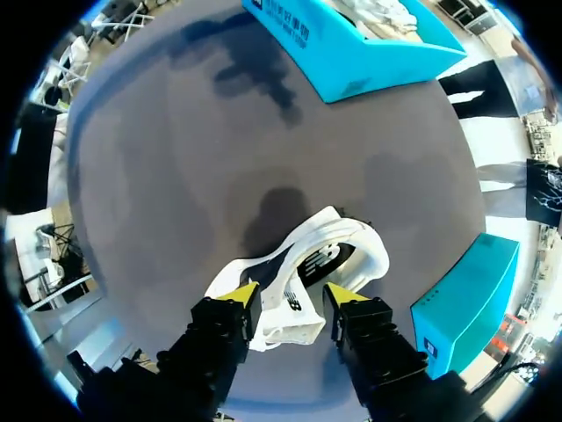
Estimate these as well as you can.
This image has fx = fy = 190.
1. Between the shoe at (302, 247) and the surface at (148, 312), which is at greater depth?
The surface at (148, 312)
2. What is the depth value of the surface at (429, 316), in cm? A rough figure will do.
24 centimetres
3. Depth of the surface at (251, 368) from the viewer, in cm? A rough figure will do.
28 centimetres
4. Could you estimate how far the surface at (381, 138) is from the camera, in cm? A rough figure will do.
25 centimetres
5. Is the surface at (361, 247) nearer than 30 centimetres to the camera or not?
Yes
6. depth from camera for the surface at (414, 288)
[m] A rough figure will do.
0.29 metres
